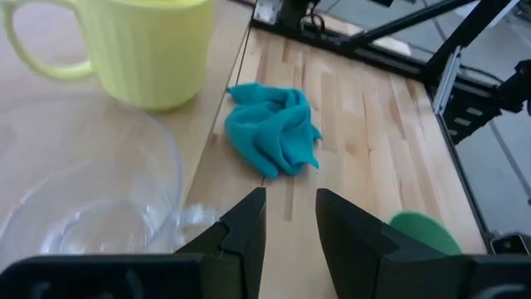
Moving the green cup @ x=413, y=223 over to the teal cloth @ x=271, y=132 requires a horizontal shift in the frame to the left.
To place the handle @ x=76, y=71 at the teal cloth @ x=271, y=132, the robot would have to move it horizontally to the right in the image.
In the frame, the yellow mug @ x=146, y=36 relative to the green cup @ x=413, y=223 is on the left.
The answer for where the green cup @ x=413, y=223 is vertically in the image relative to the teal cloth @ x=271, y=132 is down.
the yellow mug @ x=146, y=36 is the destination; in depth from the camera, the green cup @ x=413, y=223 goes closer
